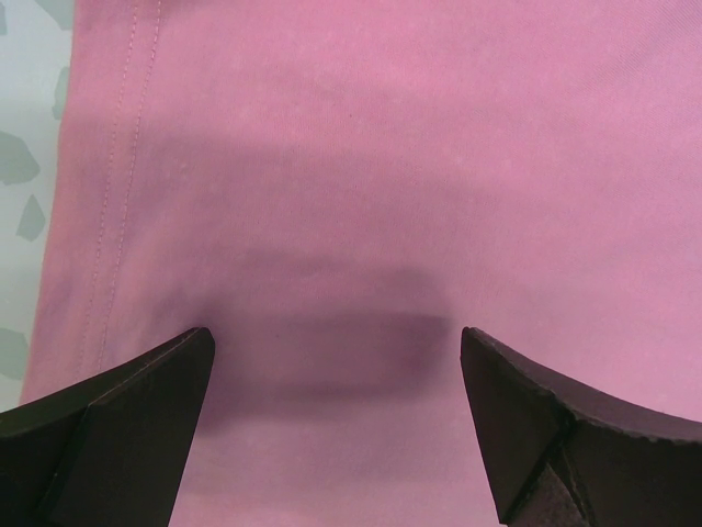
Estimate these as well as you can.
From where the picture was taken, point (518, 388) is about 3.8 inches away.
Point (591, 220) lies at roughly 6.4 inches from the camera.
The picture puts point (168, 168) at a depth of 5.5 inches.
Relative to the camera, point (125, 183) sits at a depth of 5.5 inches.
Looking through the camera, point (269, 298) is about 6.0 inches away.
